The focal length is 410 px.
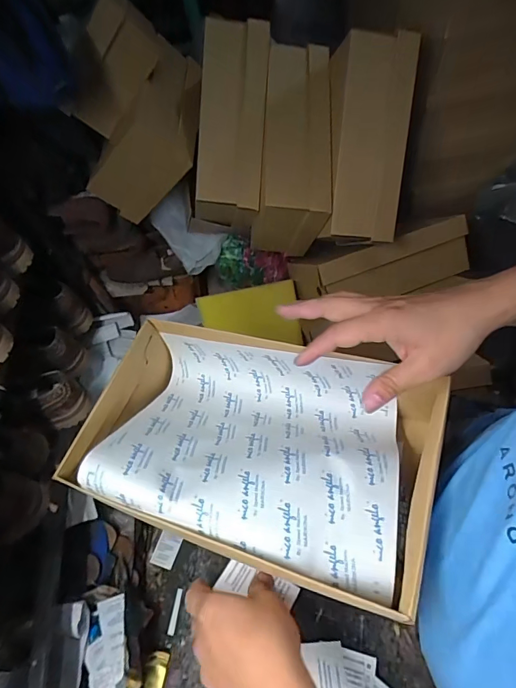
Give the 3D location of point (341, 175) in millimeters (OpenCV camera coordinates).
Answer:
(265, -532, 1289)

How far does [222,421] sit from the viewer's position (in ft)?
1.52

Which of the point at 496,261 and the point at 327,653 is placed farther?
the point at 496,261

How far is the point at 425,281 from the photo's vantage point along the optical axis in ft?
2.83

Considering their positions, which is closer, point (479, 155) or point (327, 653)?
point (327, 653)

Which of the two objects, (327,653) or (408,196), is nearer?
(327,653)

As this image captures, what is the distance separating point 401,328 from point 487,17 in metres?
0.56

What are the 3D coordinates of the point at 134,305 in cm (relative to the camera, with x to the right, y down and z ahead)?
(-32.4, -10.3, 107.7)

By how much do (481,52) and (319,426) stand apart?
62.3 centimetres

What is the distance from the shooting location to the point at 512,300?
1.036 feet

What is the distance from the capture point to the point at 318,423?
459mm

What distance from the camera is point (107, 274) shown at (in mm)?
1009

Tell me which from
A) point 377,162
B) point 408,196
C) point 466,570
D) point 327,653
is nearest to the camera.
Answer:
point 466,570

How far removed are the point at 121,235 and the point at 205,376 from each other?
52.3 cm

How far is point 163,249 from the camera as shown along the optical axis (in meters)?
1.00

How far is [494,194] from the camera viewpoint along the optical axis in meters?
0.87

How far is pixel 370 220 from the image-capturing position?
1585mm

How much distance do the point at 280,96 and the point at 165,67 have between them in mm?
240

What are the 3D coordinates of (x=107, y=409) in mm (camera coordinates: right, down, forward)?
(-162, 71, 440)

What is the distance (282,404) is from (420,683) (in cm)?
27.9

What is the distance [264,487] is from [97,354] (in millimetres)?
698

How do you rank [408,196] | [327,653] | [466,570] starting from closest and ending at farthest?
1. [466,570]
2. [327,653]
3. [408,196]

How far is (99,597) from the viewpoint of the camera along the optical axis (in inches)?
29.40
